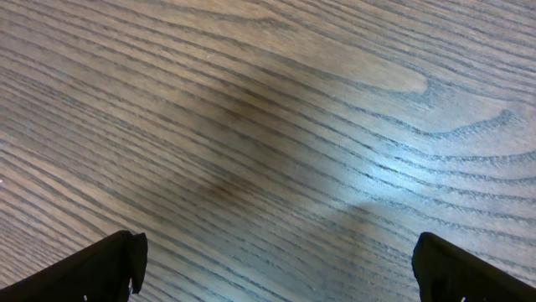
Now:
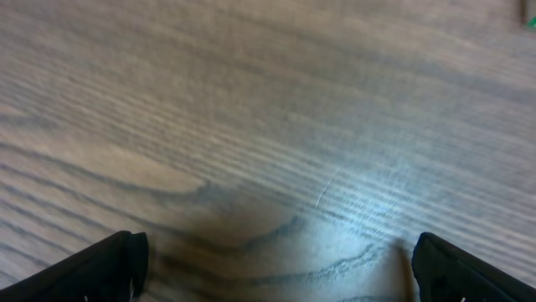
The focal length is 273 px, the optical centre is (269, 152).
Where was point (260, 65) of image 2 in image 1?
out of view
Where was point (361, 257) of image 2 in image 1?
out of view
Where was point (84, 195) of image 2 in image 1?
out of view
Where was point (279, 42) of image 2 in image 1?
out of view
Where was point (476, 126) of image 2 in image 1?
out of view
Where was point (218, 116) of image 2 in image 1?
out of view
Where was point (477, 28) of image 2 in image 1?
out of view
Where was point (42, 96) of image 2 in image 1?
out of view
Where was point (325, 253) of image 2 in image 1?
out of view
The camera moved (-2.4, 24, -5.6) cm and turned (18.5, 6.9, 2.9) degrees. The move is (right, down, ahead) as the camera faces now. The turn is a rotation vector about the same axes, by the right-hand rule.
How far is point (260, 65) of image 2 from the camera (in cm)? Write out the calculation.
In image 1: out of view, so can't triangulate
Estimated depth ~ 13.2 cm
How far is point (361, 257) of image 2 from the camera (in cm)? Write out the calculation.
In image 1: out of view, so can't triangulate
Estimated depth ~ 10.2 cm
